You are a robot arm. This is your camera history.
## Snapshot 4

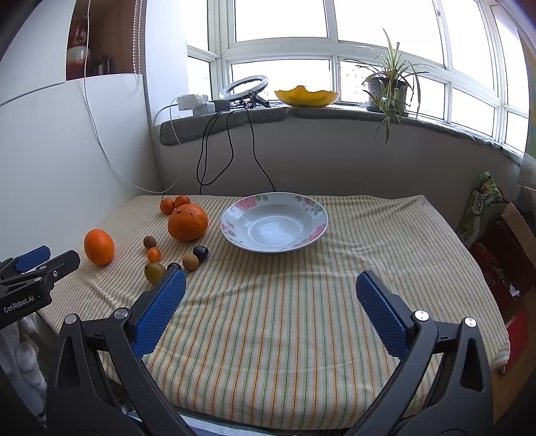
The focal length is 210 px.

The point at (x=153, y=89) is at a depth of 54 centimetres.
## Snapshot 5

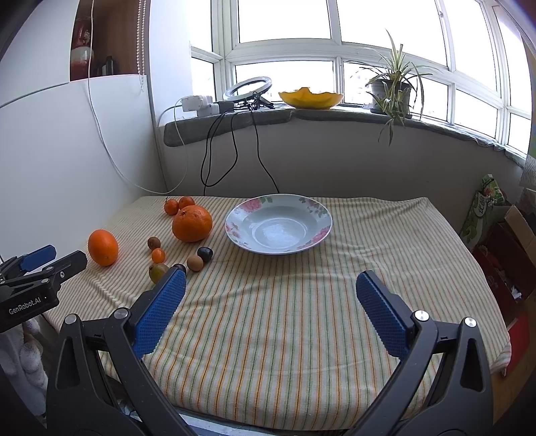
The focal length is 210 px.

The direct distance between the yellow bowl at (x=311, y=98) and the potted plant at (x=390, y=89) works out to 21 centimetres.
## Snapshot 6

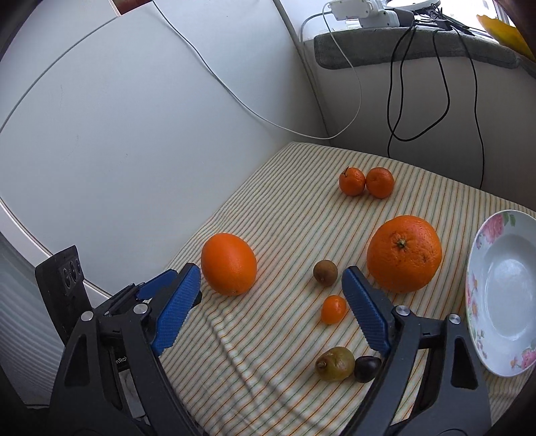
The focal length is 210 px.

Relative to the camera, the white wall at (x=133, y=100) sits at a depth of 22 centimetres.
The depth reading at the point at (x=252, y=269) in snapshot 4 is 29 centimetres.
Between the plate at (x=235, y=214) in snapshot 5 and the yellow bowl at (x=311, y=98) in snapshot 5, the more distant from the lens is the yellow bowl.
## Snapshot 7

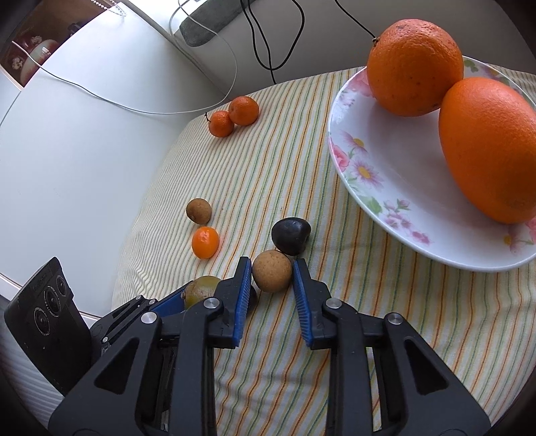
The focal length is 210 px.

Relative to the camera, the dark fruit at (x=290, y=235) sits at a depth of 12 centimetres.
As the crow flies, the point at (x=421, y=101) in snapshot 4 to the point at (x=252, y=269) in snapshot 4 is 149 centimetres.
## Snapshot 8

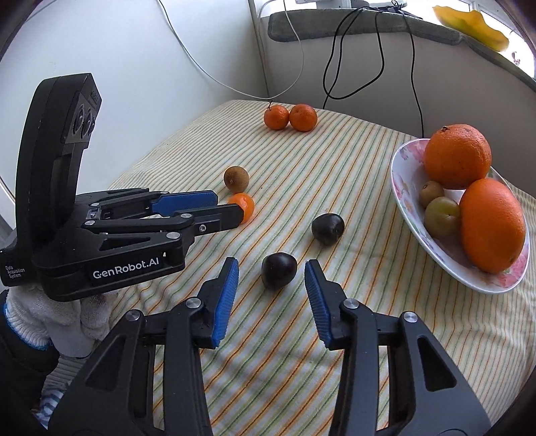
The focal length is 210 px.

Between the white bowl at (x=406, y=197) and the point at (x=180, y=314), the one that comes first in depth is the point at (x=180, y=314).
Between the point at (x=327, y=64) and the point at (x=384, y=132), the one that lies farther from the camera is the point at (x=327, y=64).
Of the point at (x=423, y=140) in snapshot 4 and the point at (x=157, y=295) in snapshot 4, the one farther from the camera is the point at (x=423, y=140) in snapshot 4.
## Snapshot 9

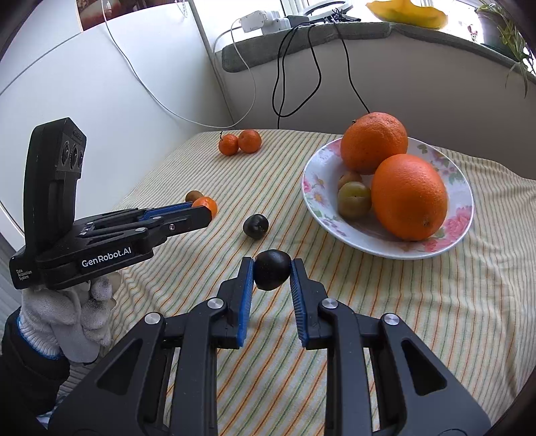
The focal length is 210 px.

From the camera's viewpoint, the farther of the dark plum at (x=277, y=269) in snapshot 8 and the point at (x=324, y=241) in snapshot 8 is the point at (x=324, y=241) in snapshot 8.
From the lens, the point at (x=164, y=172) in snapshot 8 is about 26 centimetres away.
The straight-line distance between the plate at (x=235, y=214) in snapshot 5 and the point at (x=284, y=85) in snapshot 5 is 113 centimetres.
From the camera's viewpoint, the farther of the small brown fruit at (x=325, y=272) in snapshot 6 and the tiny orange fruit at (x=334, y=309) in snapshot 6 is the small brown fruit.
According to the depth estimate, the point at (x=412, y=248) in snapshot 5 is 29 centimetres from the camera.
